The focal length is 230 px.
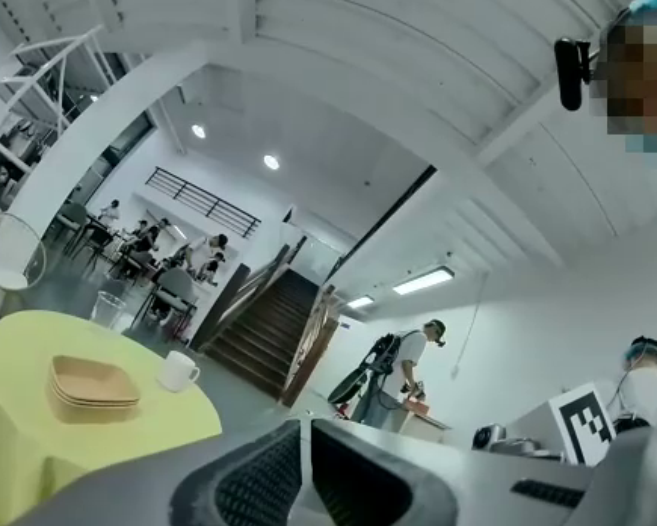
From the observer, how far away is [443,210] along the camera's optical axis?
206.8cm

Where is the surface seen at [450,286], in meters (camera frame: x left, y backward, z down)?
(-1.774, -3.148, 0.287)

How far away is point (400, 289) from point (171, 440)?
333.5 centimetres

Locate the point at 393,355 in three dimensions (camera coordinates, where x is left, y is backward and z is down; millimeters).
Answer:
(-534, -1699, 724)

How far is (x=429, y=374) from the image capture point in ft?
8.049

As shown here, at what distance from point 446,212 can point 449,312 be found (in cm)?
144.7

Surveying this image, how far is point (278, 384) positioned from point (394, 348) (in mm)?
1792

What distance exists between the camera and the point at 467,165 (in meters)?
1.546

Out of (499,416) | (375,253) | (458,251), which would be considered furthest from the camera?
(375,253)

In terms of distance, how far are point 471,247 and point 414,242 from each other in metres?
0.685

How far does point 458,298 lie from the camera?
2834 mm

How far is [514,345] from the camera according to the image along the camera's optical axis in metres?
1.673

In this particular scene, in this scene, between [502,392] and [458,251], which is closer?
[502,392]

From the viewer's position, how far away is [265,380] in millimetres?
2639

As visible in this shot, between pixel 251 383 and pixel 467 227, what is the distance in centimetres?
310.3

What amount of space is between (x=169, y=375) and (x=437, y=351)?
9.501 ft

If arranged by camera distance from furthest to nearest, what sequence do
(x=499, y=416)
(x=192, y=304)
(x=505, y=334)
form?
(x=192, y=304) > (x=505, y=334) > (x=499, y=416)

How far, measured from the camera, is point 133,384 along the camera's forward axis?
1.013 feet

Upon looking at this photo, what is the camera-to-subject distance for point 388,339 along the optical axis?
1875 mm

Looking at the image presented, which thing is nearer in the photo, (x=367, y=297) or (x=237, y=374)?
(x=237, y=374)

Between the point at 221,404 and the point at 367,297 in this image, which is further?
the point at 367,297

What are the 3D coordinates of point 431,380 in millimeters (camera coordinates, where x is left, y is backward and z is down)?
(-1245, -2357, 1321)

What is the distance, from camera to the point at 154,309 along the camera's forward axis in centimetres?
269.0
